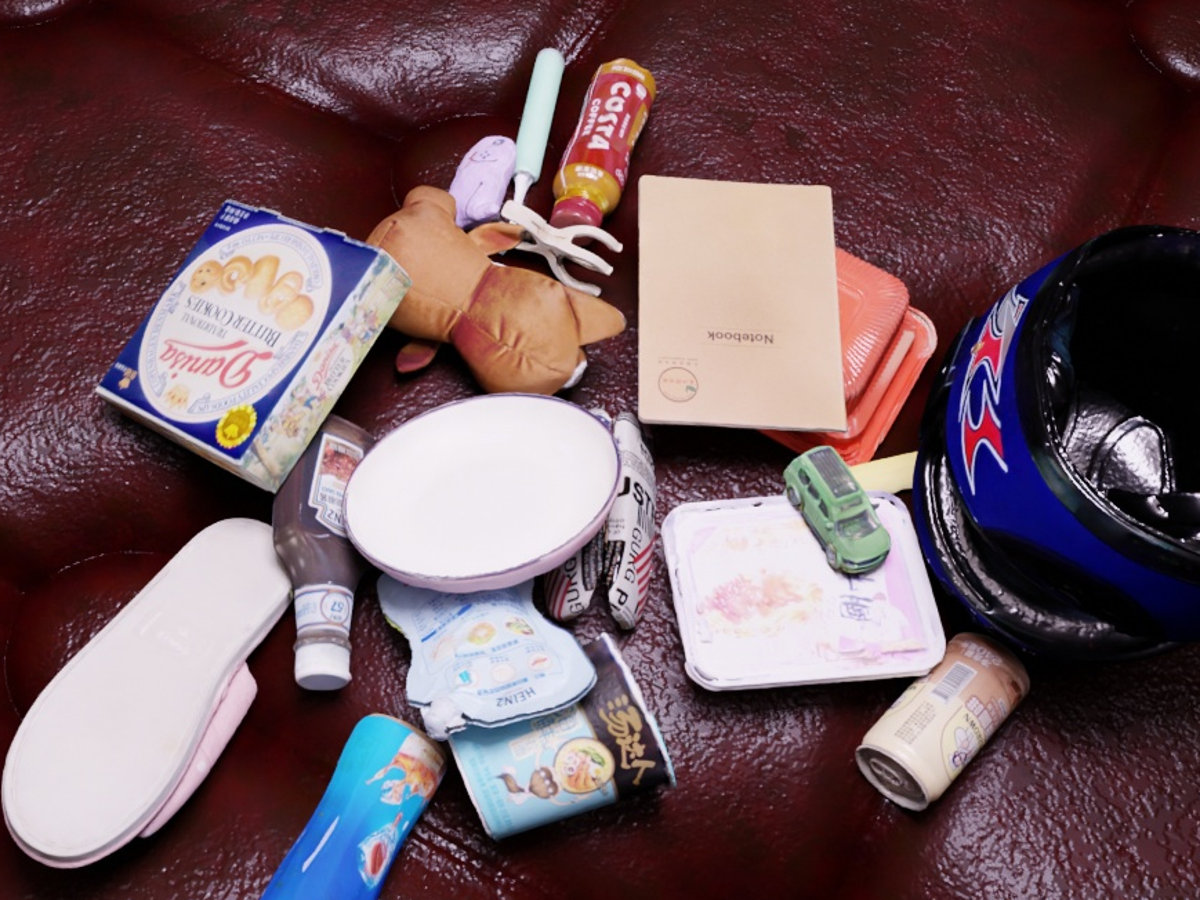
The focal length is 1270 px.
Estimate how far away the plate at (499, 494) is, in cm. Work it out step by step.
Opposite edges: (346, 490), (617, 488)
True size: about 18.5 cm
Size in the image = sqrt((617 - 346)^2 + (490 - 488)^2) = 271 px
Depth = focal length * true size / size in the image = 1270 * 18.5 / 271 = 86.7 cm
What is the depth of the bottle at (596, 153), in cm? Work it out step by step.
Opposite edges: (632, 60), (574, 225)
True size: about 14.7 cm
Size in the image = sqrt((632 - 574)^2 + (225 - 60)^2) = 175 px
Depth = focal length * true size / size in the image = 1270 * 14.7 / 175 = 106.7 cm
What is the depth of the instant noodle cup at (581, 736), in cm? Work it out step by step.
Opposite edges: (467, 792), (647, 707)
True size: about 12.6 cm
Size in the image = sqrt((647 - 467)^2 + (792 - 707)^2) = 199 px
Depth = focal length * true size / size in the image = 1270 * 12.6 / 199 = 80.4 cm
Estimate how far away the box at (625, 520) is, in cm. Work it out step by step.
Opposite edges: (638, 424), (553, 619)
True size: about 15.1 cm
Size in the image = sqrt((638 - 553)^2 + (619 - 424)^2) = 213 px
Depth = focal length * true size / size in the image = 1270 * 15.1 / 213 = 90.0 cm
